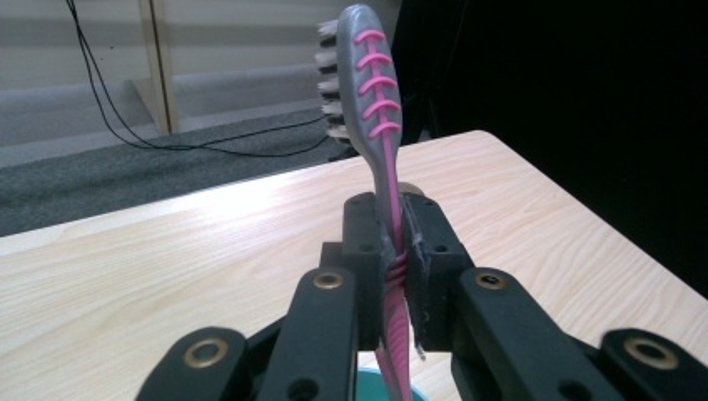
From this vantage point, how far off is the toothbrush at pixel [373, 92]? Give it in cm.
roughly 8.9 centimetres
Distance of the point at [568, 30] from camera < 170 centimetres?
yes
Quick one: depth of the point at [321, 196]? Give it in cm.
roughly 41.1 centimetres
